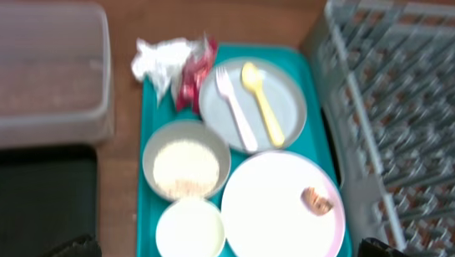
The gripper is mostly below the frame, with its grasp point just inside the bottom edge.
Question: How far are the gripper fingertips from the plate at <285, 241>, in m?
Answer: 0.324 m

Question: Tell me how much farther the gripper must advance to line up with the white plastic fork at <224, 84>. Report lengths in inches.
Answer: 16.2 in

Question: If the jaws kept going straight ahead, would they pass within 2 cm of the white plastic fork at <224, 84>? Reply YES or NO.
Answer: NO

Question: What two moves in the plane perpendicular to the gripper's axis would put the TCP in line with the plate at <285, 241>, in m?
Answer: right 0.081 m, then down 0.218 m

